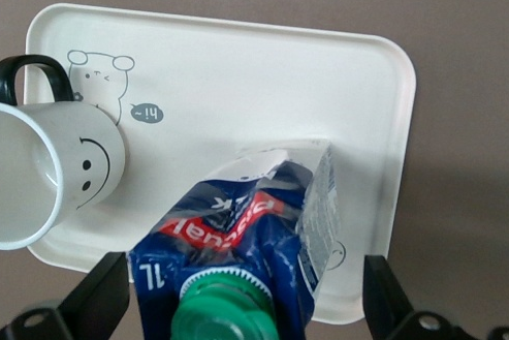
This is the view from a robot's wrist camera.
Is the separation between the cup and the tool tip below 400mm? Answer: yes
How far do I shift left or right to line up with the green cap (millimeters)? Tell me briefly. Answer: Probably 4mm left.
